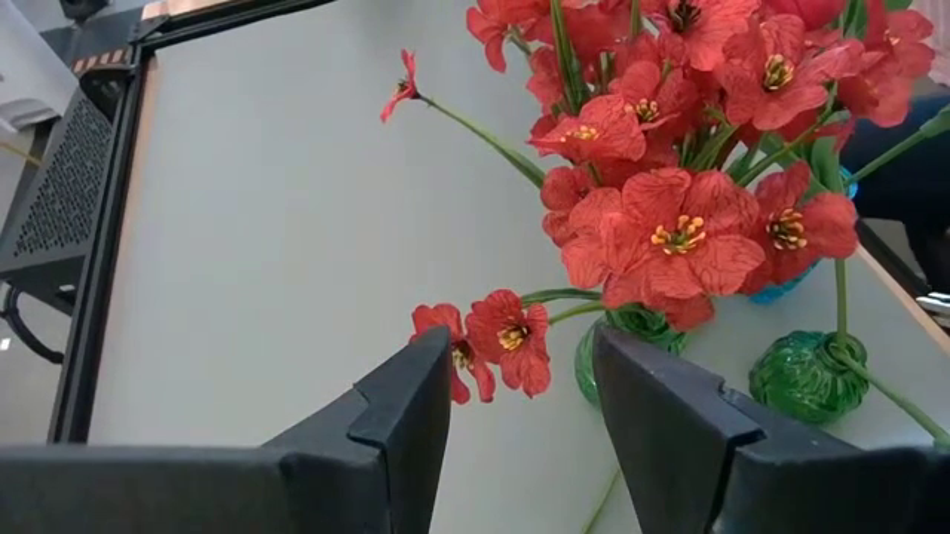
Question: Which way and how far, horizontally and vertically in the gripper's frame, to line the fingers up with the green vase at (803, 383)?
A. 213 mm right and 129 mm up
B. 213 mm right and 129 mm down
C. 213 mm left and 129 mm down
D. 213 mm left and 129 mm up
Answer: B

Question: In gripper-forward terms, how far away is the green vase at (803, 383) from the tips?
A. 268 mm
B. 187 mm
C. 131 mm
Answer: B

